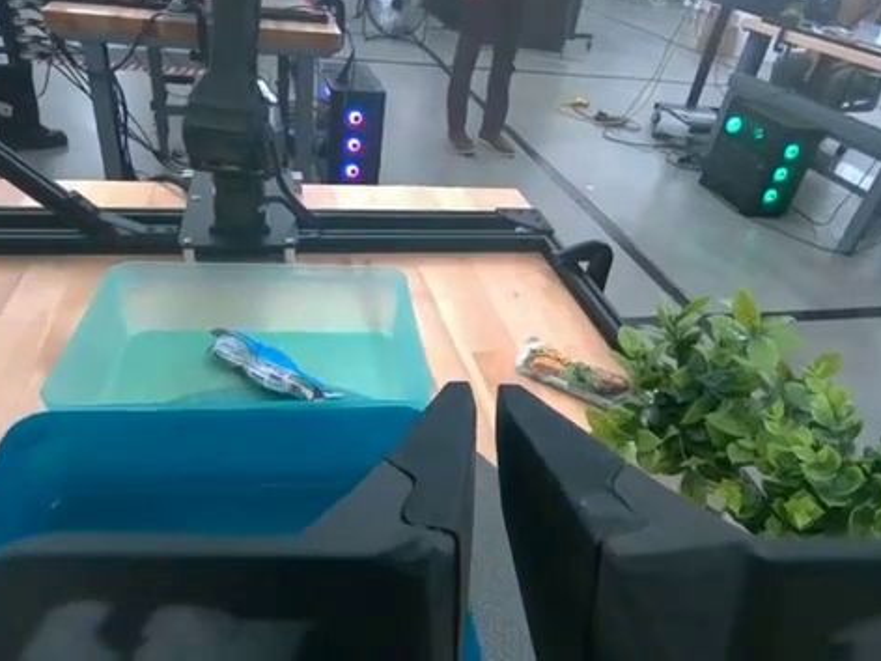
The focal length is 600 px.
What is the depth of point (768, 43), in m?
3.488
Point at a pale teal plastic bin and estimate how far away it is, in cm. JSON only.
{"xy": [127, 353], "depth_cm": 51.9}
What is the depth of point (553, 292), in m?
0.690
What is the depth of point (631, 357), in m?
0.420
